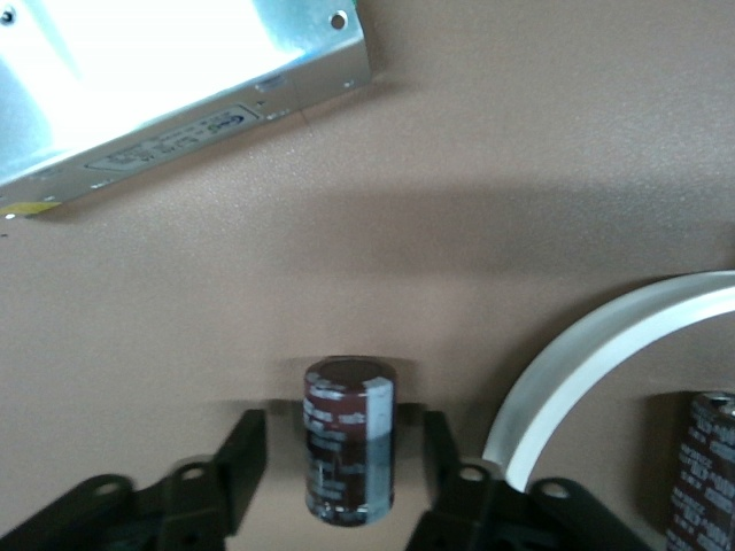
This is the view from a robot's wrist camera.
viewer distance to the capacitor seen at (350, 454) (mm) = 128
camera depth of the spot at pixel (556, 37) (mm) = 136
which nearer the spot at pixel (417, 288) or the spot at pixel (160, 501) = spot at pixel (160, 501)
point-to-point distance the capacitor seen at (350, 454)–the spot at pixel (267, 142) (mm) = 101
